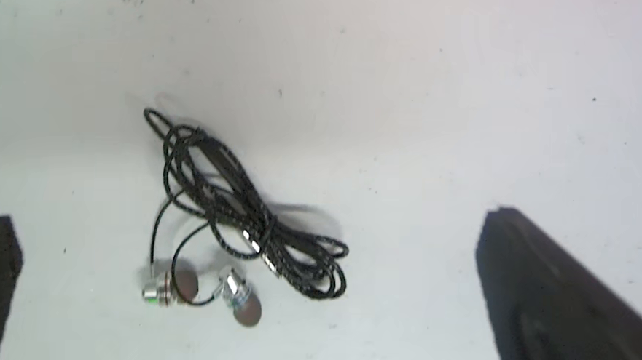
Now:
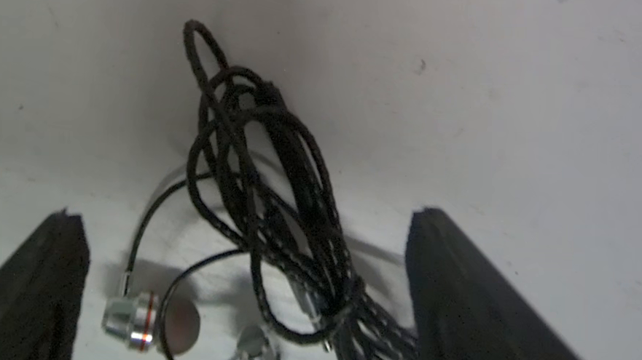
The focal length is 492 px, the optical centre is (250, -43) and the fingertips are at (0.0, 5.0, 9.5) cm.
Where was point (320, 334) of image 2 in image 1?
[259, 252]
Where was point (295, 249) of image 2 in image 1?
[235, 212]
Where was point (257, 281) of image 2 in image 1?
[218, 236]
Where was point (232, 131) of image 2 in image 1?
[181, 154]
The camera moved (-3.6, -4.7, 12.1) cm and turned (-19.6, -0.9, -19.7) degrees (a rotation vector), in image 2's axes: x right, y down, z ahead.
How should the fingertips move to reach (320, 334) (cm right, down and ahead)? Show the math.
In image 1: (259, 252)
Lens distortion: small
With the camera's turn undone = (259, 252) rotated by (19.6, 0.9, 19.7) degrees = (204, 48)
Disparity in y = 48 − 334 = -286 px
Pixels from centre = 48 − (-43) = 91 px
Depth = (focal length × move down − pixels from centre × move ahead) ÷ disparity = (492 × (-4.7) − 91 × 12.1) ÷ (-286) = (-2312.4 − 1101.1) ÷ (-286) = -3413.5 ÷ (-286) = 11.9 cm
Right of the camera ≈ 1.7 cm
Down from the camera ≈ 8.6 cm
Offset = (right, down, depth) − fingertips = (1.7, 8.6, 11.9) − (0.0, 5.0, 9.5) = (1.7, 3.6, 2.4) cm
Between the fingers? no
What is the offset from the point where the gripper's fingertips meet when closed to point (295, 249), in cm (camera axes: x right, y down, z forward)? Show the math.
In image 1: (235, 212)
Lens distortion: small
With the camera's turn undone = (235, 212) rotated by (19.6, 0.9, 19.7) degrees = (194, 11)
Disparity in y = 11 − 249 = -238 px
Pixels from centre = 11 − (-43) = 54 px
Depth = (focal length × move down − pixels from centre × move ahead) ÷ disparity = (492 × (-4.7) − 54 × 12.1) ÷ (-238) = (-2312.4 − 653.4) ÷ (-238) = -2965.8 ÷ (-238) = 12.5 cm
Right of the camera ≈ 1.2 cm
Down from the camera ≈ 7.0 cm
Offset = (right, down, depth) − fingertips = (1.2, 7.0, 12.5) − (0.0, 5.0, 9.5) = (1.2, 2.0, 3.0) cm
Between the fingers? no
